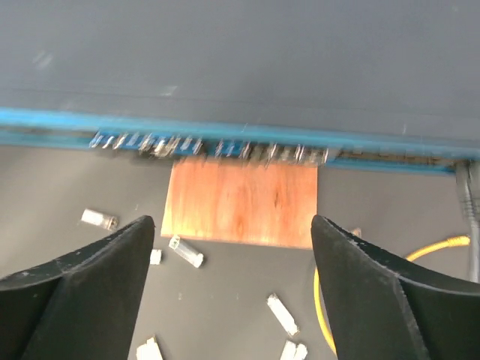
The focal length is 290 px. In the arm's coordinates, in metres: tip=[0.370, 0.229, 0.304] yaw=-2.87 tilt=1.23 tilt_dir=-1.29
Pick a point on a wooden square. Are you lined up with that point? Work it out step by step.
Wooden square: at (223, 202)
Spot straight below the gripper: (238, 266)
Error right in the picture ≈ -0.021 m
Error up in the picture ≈ 0.091 m
Picture right, in the arm's axes = (cos(yaw), sin(yaw)) = (cos(-2.87), sin(-2.87)) = (-0.963, -0.268)
Picture up, in the arm's axes = (-sin(yaw), cos(yaw)) = (0.268, -0.963)
Move = error right * picture right + error up * picture up = -0.021 * (-0.963, -0.268) + 0.091 * (0.268, -0.963) = (0.045, -0.082) m
New position = tip + move = (0.370, 0.229) + (0.045, -0.082) = (0.415, 0.147) m
Length of the move = sqrt(0.045^2 + (-0.082)^2) = 0.094 m
Lined up (within 0.02 m)? 0.094 >= 0.02, so no
